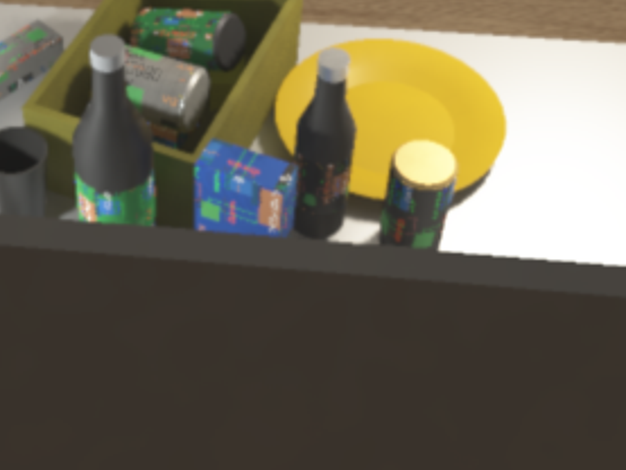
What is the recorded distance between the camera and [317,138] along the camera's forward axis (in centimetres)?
127.9

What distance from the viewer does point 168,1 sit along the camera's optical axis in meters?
1.542

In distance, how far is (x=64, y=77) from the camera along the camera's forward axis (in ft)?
4.511

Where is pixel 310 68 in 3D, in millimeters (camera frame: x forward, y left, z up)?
(1530, 3, 197)

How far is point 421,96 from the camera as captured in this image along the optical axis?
1535mm

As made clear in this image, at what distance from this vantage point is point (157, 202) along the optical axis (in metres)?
1.349

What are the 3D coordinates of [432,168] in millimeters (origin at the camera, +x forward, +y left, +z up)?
(1298, -116, 67)

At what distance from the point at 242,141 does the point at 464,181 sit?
9.54 inches

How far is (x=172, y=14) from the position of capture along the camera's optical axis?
1457mm

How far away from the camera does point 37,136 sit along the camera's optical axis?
1.317 m

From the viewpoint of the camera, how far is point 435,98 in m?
1.534
